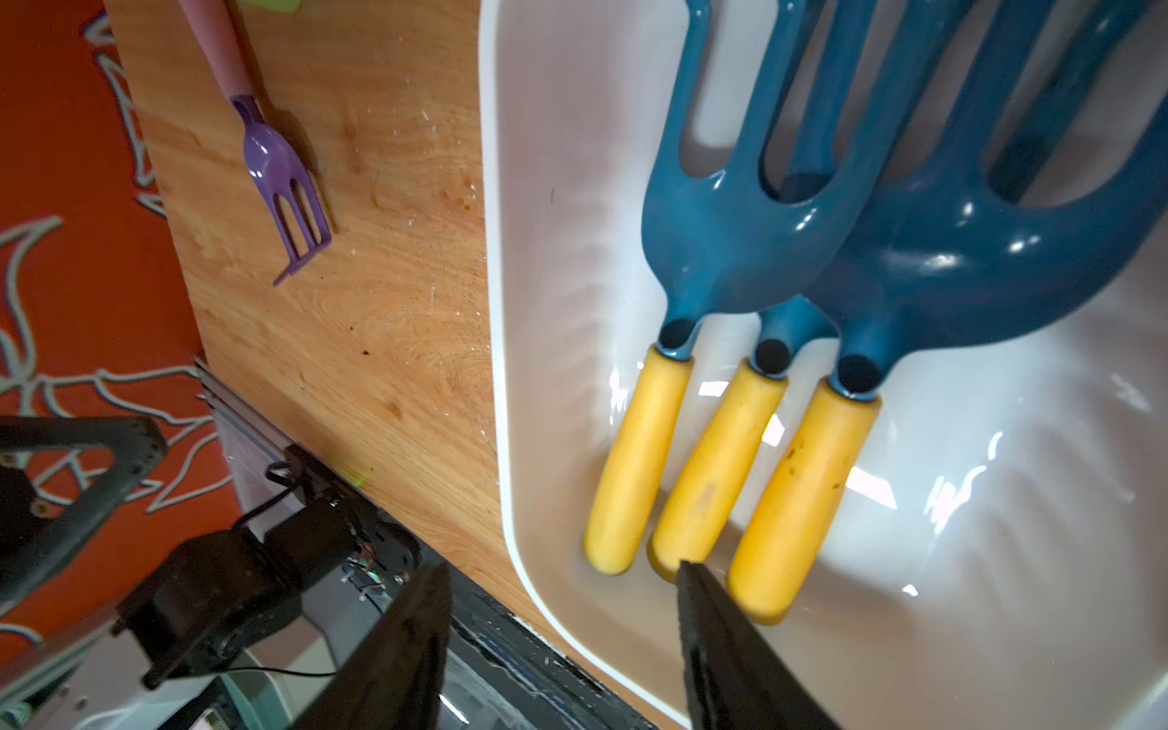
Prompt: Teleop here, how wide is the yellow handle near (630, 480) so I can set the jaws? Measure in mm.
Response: 23 mm

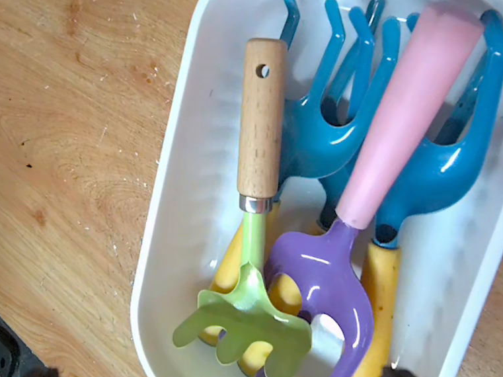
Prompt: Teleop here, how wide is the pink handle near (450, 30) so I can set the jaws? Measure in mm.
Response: 24 mm

